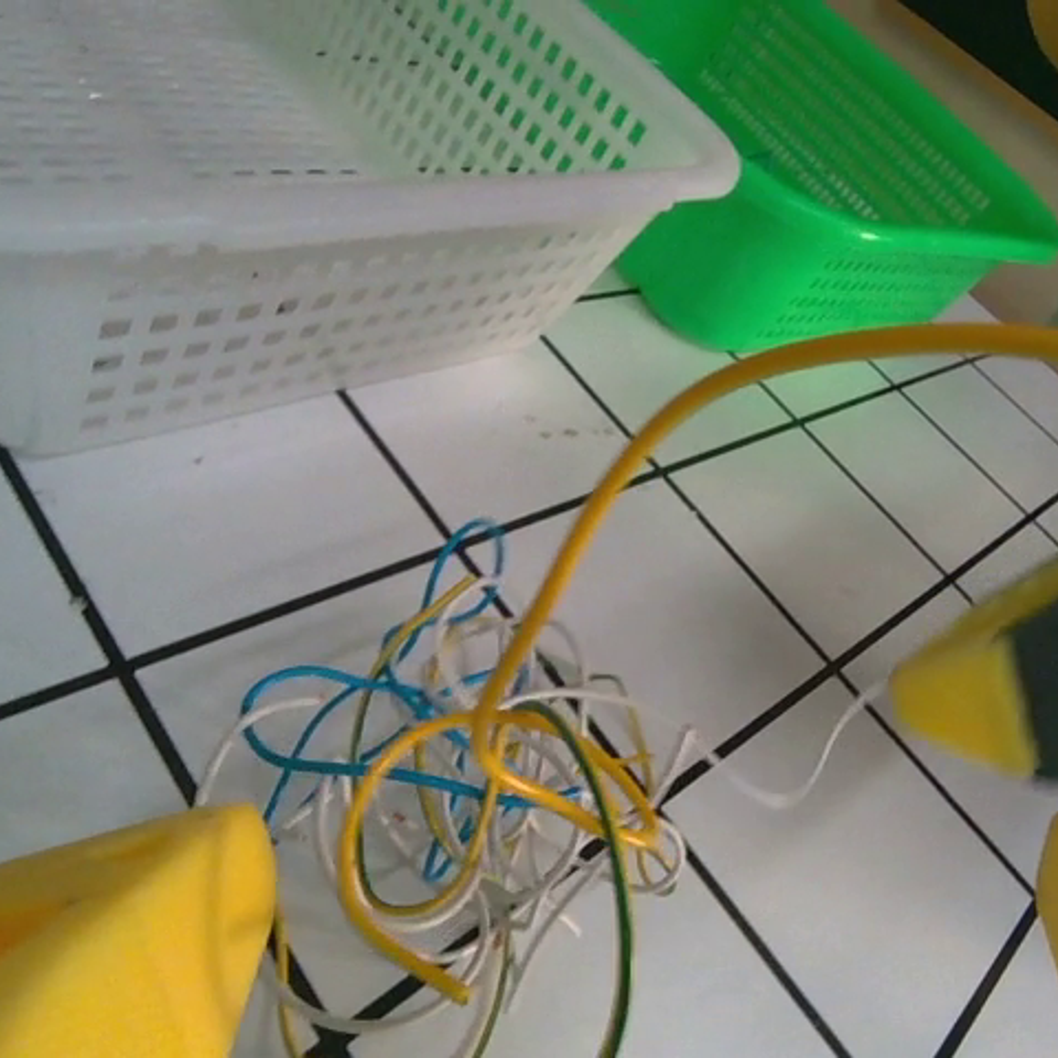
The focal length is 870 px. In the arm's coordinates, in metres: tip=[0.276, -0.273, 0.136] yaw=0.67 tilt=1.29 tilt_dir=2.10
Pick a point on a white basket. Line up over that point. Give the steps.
White basket: pixel (221, 208)
Spot straight below the gripper: below the image
Error right in the image ≈ -0.084 m
Error up in the image ≈ 0.120 m
Image right, in the arm's axes = (cos(yaw), sin(yaw)) = (cos(0.67), sin(0.67)) = (0.784, 0.621)
Image up, in the arm's axes = (-sin(yaw), cos(yaw)) = (-0.621, 0.784)
Move = error right × image right + error up × image up = -0.084 × (0.784, 0.621) + 0.120 × (-0.621, 0.784) = (-0.140, 0.042) m
Goal = tip + move = (0.276, -0.273) + (-0.140, 0.042) = (0.136, -0.231) m
Distance to move = √((-0.140)² + 0.042²) = 0.146 m
Lined up before moving (within 0.02 m)? 0.146 ≥ 0.02, so no
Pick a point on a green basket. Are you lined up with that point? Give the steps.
Green basket: pixel (765, 254)
Spot straight below the gripper: below the image
Error right in the image ≈ 0.075 m
Error up in the image ≈ 0.291 m
Image right, in the arm's axes = (cos(yaw), sin(yaw)) = (cos(0.67), sin(0.67)) = (0.784, 0.621)
Image up, in the arm's axes = (-sin(yaw), cos(yaw)) = (-0.621, 0.784)
Move = error right × image right + error up × image up = 0.075 × (0.784, 0.621) + 0.291 × (-0.621, 0.784) = (-0.122, 0.275) m
Goal = tip + move = (0.276, -0.273) + (-0.122, 0.275) = (0.154, 0.002) m
Distance to move = √((-0.122)² + 0.275²) = 0.301 m
Lined up (within 0.02 m)? 0.301 ≥ 0.02, so no
